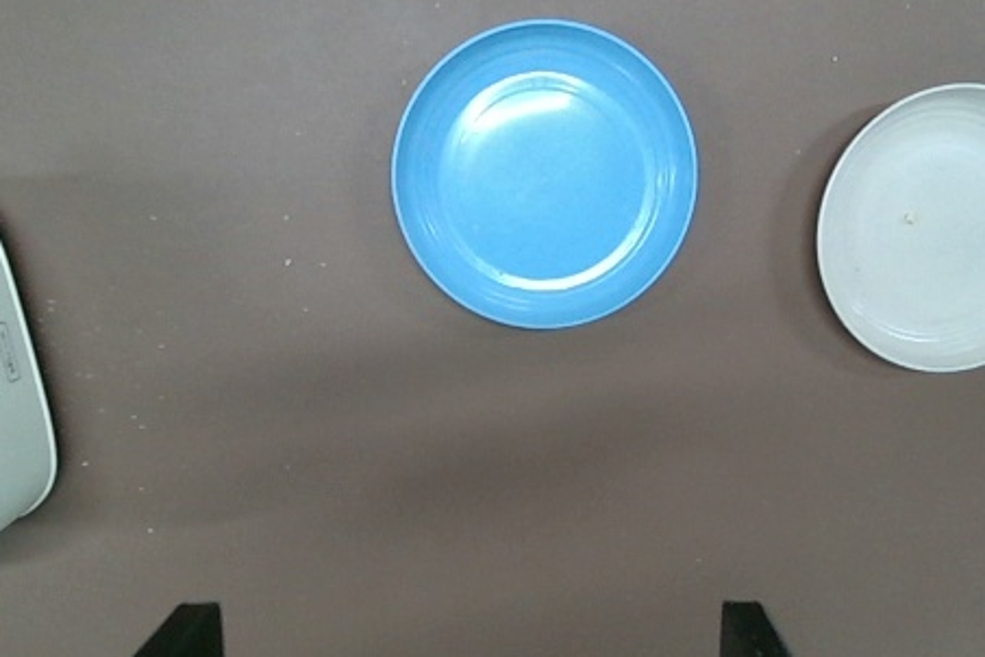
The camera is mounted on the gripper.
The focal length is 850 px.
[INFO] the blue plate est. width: 19.7 cm
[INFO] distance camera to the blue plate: 55.9 cm
